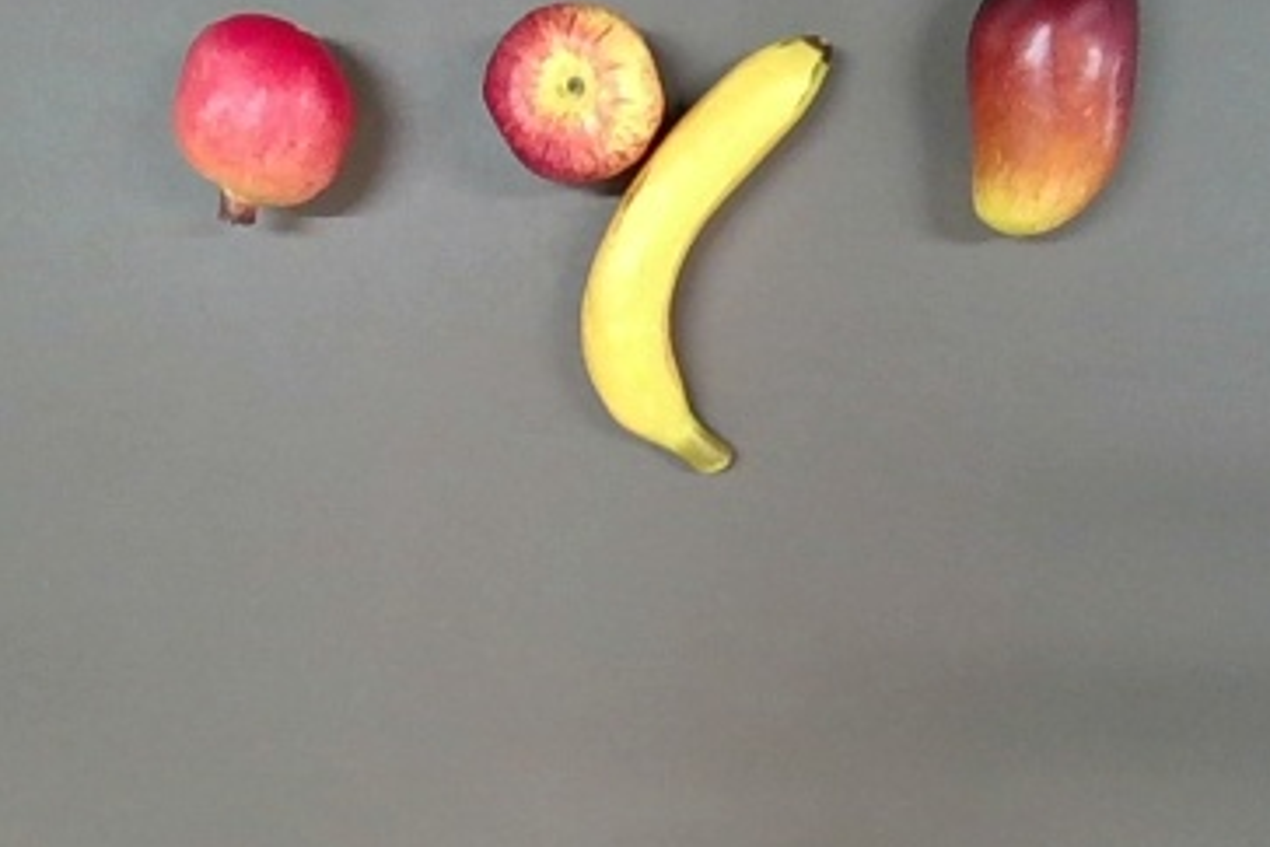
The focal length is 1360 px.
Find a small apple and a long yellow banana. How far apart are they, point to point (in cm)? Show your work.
Small apple: at (575, 89), depth ≈ 54.9 cm
Long yellow banana: at (729, 131), depth ≈ 56.8 cm
Offset in the image plane ≈ 6.5 cm
Depth offset = 56.8 - 54.9 = 1.9 cm
Distance = √(offset in the image plane² + depth offset²) = √(6.5² + 1.9²) = 6.8 cm
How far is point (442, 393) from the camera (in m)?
0.642
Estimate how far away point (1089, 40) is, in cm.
53.0
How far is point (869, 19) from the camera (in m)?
0.591
